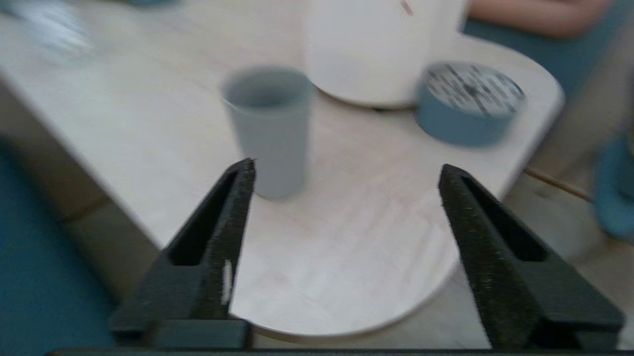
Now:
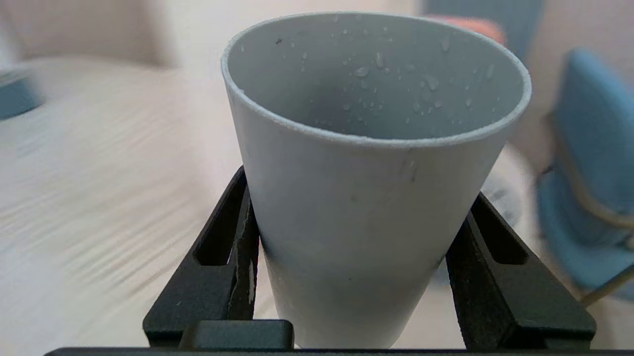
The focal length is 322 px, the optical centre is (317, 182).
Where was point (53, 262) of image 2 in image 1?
[205, 110]
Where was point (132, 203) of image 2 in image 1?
hidden
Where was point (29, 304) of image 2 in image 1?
[197, 127]
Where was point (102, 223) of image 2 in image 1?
hidden
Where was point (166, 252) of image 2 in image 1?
hidden
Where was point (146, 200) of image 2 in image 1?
hidden
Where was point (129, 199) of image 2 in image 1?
hidden
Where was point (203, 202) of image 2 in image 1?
hidden
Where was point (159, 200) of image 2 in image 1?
hidden
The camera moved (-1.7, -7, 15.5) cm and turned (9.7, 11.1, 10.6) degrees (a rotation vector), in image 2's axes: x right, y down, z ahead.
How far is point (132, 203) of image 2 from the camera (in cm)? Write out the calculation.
In image 1: hidden, so can't triangulate
Depth ≈ 39.3 cm
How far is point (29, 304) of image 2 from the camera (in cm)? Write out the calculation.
In image 1: (197, 127)
Lens distortion: small
With the camera's turn undone = (197, 127) rotated by (-9.7, -11.1, -10.6) degrees = (117, 210)
Parallax in y = 210 − 304 = -94 px
Pixels from centre = 210 − 182 = 28 px
Depth = (focal length × move down − pixels from centre × move ahead) ÷ parallax = (322 × (-7) − 28 × 15.5) ÷ (-94) = (-2254 − 434) ÷ (-94) = -2688 ÷ (-94) = 28.6 cm
